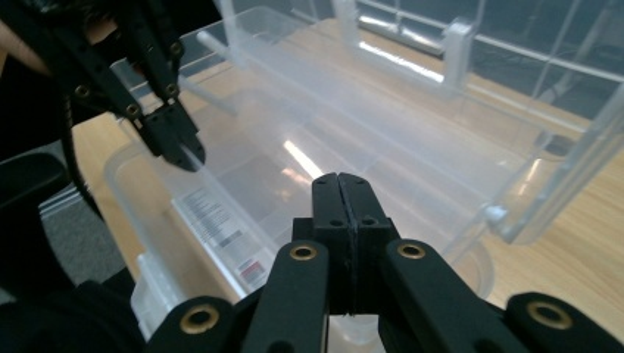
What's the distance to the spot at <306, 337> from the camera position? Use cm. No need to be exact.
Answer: 5 cm
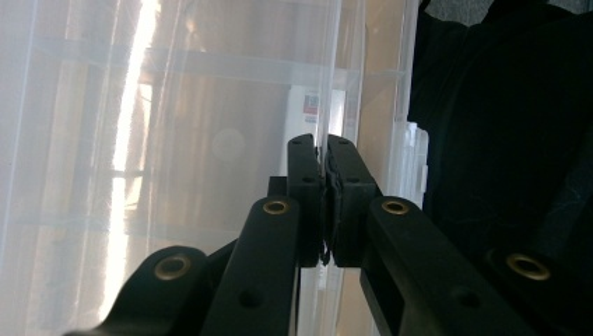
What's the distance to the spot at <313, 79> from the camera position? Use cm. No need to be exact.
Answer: 19 cm
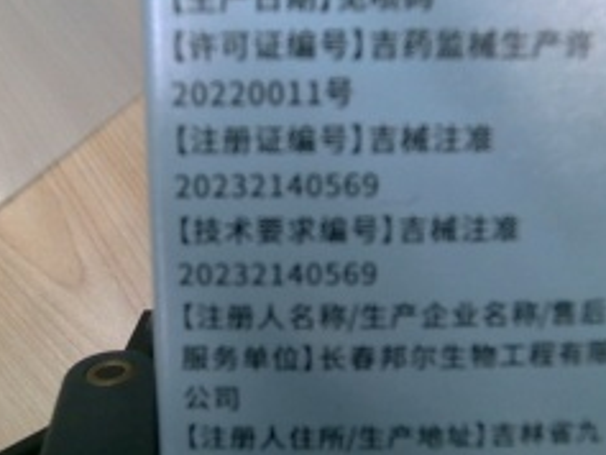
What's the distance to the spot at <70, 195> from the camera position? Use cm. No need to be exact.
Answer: 17 cm
